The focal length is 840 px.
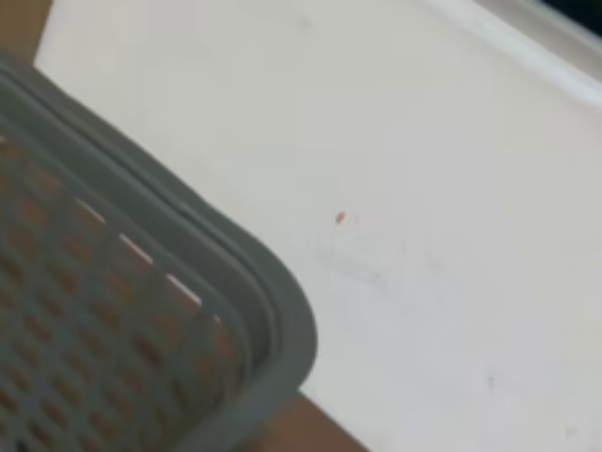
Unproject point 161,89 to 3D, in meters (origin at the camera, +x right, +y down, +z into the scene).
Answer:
(-0.130, -0.126, 0.772)

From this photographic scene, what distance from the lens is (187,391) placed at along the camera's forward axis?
0.450m

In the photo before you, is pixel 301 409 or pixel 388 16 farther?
pixel 301 409

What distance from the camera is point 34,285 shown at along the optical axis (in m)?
0.500

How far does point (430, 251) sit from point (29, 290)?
332 millimetres

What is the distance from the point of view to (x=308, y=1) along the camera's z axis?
26.78 inches

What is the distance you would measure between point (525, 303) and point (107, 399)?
338 millimetres

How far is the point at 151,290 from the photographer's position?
0.458 m

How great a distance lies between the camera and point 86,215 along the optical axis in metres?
0.466

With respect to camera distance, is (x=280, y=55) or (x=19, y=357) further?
(x=280, y=55)

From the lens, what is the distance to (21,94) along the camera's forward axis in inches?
18.55

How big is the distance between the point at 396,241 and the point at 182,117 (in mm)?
224

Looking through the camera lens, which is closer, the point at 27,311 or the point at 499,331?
the point at 27,311

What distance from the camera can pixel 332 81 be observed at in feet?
2.273

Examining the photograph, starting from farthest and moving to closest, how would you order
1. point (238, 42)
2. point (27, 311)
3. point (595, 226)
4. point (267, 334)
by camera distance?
point (238, 42) > point (595, 226) > point (27, 311) > point (267, 334)

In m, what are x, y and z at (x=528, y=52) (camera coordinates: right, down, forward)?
(0.150, -0.117, 0.621)

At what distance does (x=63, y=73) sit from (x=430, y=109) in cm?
37.0

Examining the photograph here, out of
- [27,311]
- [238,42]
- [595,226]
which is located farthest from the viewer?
[238,42]

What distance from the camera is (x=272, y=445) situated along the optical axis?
28.71 inches

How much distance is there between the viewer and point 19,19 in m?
0.768

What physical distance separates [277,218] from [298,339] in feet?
1.189

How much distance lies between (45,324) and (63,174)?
0.338 ft

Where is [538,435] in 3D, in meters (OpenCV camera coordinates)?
(0.184, 0.168, 0.703)
